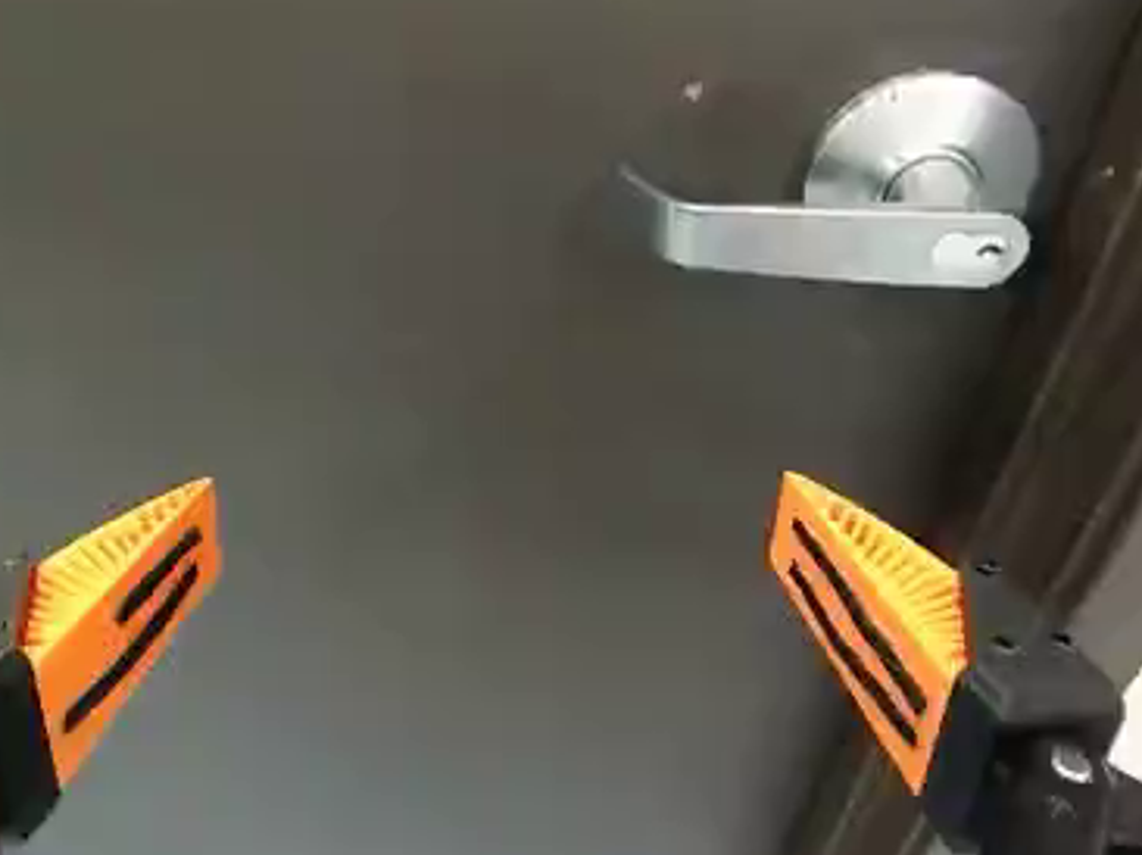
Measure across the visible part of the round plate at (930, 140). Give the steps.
Physical size ≈ 7.9 cm
Edge pixels: (821, 136), (1036, 145)
Size in the image = √((1036 − 821)² + (145 − 136)²) = 215 px
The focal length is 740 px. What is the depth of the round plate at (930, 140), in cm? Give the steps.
Distance from the camera = focal length × physical size / size in the image = 740 × 7.9 / 215 = 27.2 cm
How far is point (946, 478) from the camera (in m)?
0.362
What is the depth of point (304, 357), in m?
0.384
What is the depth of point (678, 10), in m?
0.285
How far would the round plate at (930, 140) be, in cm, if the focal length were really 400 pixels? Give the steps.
Distance from the camera = focal length × physical size / size in the image = 400 × 7.9 / 215 = 14.7 cm
